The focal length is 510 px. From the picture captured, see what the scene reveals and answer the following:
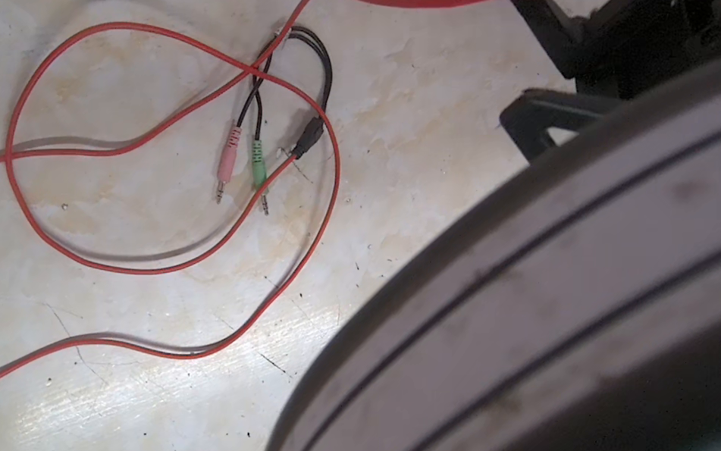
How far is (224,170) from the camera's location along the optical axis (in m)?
0.33

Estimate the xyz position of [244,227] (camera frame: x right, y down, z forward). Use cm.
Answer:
(-8.2, 0.1, 34.4)

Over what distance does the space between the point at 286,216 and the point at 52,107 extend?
0.16 metres

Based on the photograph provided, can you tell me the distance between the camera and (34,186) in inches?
10.66

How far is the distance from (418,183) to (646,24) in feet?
0.62

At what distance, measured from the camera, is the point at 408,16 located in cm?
39.4

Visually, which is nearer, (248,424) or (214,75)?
(214,75)

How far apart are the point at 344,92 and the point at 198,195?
4.95 inches

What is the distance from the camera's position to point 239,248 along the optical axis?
1.130 feet

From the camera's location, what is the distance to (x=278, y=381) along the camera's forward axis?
1.225ft

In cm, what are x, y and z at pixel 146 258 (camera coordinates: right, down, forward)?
(-14.0, 2.0, 31.1)

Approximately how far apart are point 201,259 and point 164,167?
0.199ft

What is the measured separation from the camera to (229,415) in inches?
13.98

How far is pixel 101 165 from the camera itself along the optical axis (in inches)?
11.41

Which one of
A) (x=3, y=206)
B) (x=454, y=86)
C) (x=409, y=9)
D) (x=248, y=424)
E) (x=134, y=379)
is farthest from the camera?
(x=454, y=86)

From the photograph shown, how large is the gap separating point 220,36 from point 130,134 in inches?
3.24

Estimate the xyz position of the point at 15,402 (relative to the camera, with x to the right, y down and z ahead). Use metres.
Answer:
(-0.214, 0.103, 0.276)

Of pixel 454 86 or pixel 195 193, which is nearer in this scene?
pixel 195 193

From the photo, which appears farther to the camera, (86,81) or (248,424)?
(248,424)

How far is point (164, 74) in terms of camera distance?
0.30 m

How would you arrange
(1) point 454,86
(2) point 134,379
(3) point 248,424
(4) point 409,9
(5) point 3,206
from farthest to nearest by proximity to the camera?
(1) point 454,86 → (4) point 409,9 → (3) point 248,424 → (2) point 134,379 → (5) point 3,206

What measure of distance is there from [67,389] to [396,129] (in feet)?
0.94

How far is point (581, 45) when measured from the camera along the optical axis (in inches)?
10.23
